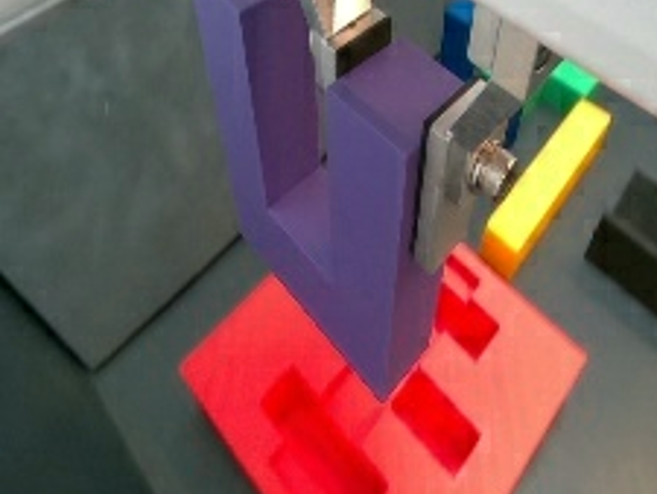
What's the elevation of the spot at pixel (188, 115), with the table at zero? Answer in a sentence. Measured up from the table, the spot at pixel (188, 115) is at 0.084 meters.
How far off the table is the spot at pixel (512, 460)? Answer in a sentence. The spot at pixel (512, 460) is 0.053 meters above the table.
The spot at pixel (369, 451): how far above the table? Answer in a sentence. Measured up from the table, the spot at pixel (369, 451) is at 0.053 meters.
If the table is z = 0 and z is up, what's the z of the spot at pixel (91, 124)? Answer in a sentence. The spot at pixel (91, 124) is 0.109 meters above the table.
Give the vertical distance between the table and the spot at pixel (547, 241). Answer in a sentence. Measured up from the table, the spot at pixel (547, 241) is at 0.000 meters.
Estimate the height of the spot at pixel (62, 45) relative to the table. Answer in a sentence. Measured up from the table, the spot at pixel (62, 45) is at 0.148 meters.
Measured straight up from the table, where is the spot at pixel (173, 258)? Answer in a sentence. Measured up from the table, the spot at pixel (173, 258) is at 0.024 meters.
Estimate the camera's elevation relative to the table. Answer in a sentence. The lens's height over the table is 0.372 meters.
